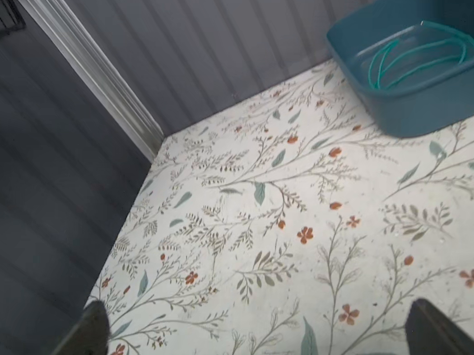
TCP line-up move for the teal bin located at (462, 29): Right: 25.6cm / up: 3.8cm.
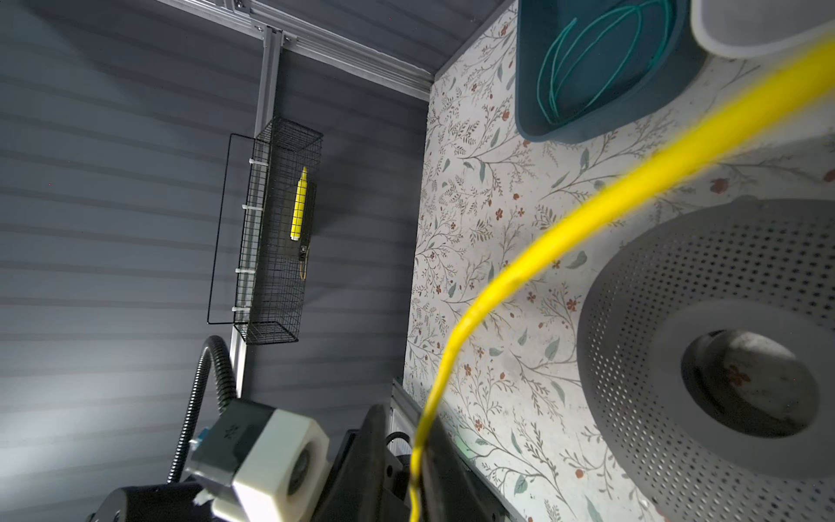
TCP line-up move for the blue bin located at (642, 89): Right: 19.9cm / up: 9.3cm.
